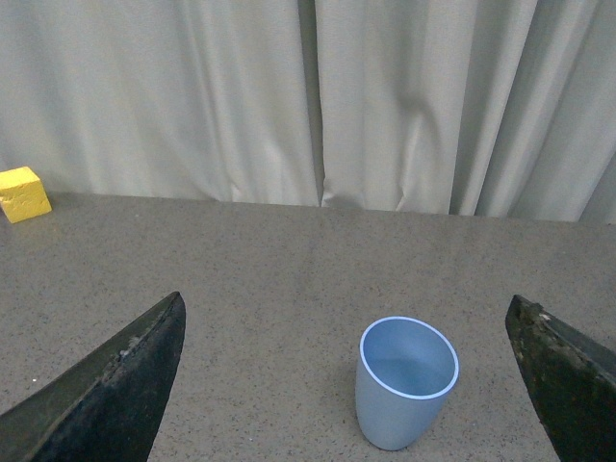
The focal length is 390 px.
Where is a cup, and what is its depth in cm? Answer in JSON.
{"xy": [404, 382], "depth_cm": 36.0}
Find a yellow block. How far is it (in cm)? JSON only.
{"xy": [24, 192], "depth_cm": 60.1}
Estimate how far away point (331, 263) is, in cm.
57.3
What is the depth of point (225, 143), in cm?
62.7
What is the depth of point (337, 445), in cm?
34.8
